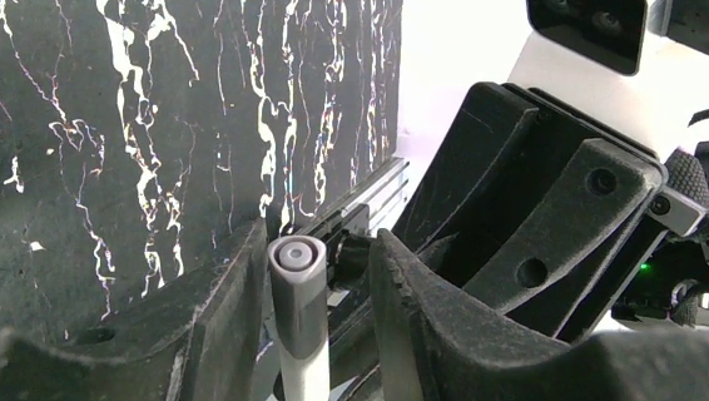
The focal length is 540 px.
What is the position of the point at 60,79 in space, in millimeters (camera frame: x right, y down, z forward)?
(-132, -54, 232)

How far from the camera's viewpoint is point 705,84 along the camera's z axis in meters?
0.168

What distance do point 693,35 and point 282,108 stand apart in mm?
322

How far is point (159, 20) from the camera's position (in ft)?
0.938

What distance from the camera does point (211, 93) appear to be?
34.3cm

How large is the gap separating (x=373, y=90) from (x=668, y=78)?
0.502 meters

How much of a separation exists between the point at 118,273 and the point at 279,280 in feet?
0.681

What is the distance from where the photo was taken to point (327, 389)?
0.489ft

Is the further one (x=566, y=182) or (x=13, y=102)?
(x=13, y=102)

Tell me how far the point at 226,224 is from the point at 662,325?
26.9 cm

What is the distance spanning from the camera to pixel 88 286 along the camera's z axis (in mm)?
268

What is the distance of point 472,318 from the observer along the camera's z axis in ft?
0.284

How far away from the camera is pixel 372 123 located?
2.195ft

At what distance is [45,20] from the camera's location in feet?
0.721

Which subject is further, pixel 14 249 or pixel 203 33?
pixel 203 33

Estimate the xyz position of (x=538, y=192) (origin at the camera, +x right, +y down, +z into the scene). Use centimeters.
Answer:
(6.1, -0.3, 18.4)

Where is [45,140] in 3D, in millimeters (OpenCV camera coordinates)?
(-137, -26, 230)

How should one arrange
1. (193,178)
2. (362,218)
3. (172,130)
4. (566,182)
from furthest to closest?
(362,218) > (193,178) > (172,130) > (566,182)

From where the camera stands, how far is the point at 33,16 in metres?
0.214

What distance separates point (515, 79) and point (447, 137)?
0.036 m

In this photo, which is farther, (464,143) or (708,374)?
(464,143)

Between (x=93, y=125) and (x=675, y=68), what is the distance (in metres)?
0.242

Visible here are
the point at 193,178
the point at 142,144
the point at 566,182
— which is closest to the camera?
the point at 566,182
